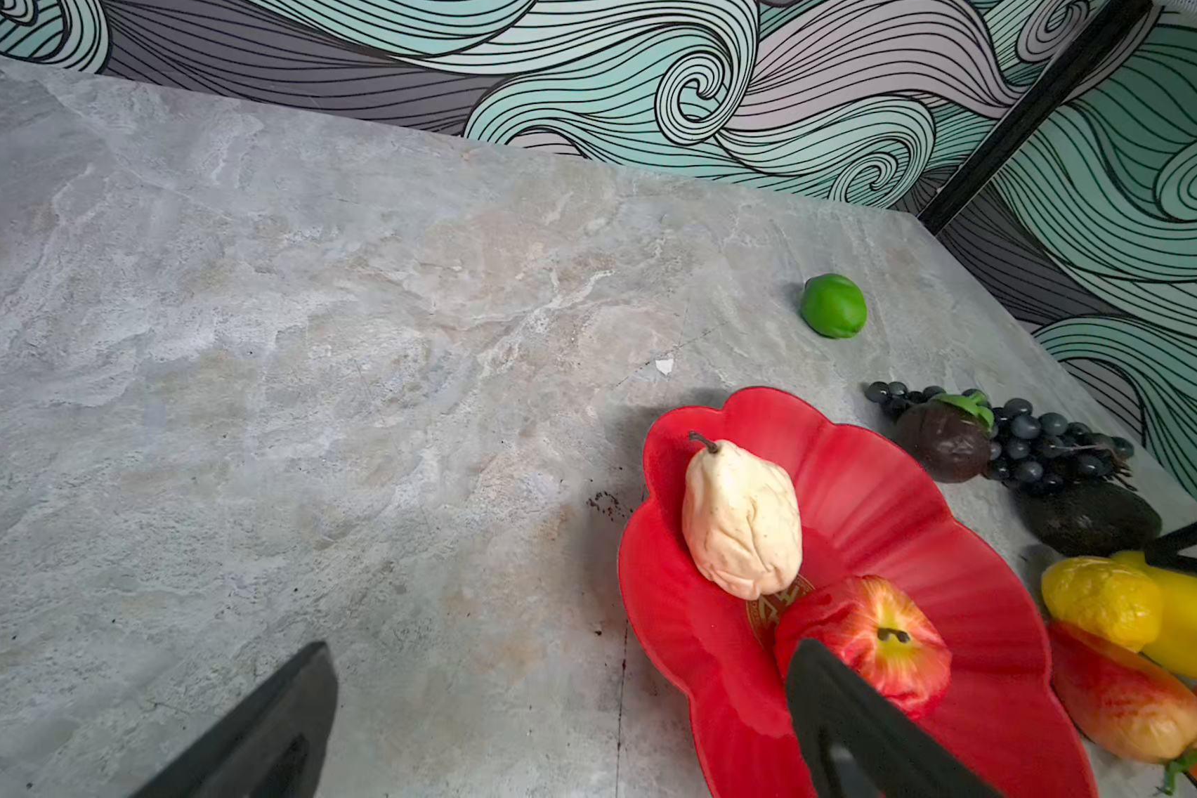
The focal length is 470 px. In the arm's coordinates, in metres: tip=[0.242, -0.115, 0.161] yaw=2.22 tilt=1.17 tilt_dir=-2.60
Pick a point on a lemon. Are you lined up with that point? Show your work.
Lemon: pixel (1102, 594)
Where the gripper would land if it went straight down: (468, 747)
Error right in the picture ≈ 0.378 m
Error up in the picture ≈ 0.072 m
Picture right, in the arm's axes = (cos(yaw), sin(yaw)) = (cos(2.22), sin(2.22)) = (-0.605, 0.797)
Picture up, in the arm's axes = (-sin(yaw), cos(yaw)) = (-0.797, -0.605)
Move = error right · picture right + error up · picture up = 0.378 · (-0.605, 0.797) + 0.072 · (-0.797, -0.605) = (-0.286, 0.258) m
Goal = tip + move = (0.242, -0.115) + (-0.286, 0.258) = (-0.044, 0.143) m
Length of the move = √((-0.286)² + 0.258²) = 0.385 m
Lined up (within 0.02 m)? 0.385 ≥ 0.02, so no
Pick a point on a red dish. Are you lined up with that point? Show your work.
Red dish: pixel (877, 524)
Where the gripper would land if it went straight down: (468, 747)
Error right in the picture ≈ 0.262 m
Error up in the picture ≈ 0.117 m
Picture right, in the arm's axes = (cos(yaw), sin(yaw)) = (cos(2.22), sin(2.22)) = (-0.605, 0.797)
Picture up, in the arm's axes = (-sin(yaw), cos(yaw)) = (-0.797, -0.605)
Move = error right · picture right + error up · picture up = 0.262 · (-0.605, 0.797) + 0.117 · (-0.797, -0.605) = (-0.252, 0.138) m
Goal = tip + move = (0.242, -0.115) + (-0.252, 0.138) = (-0.010, 0.023) m
Length of the move = √((-0.252)² + 0.138²) = 0.287 m
Lined up (within 0.02 m)? 0.287 ≥ 0.02, so no
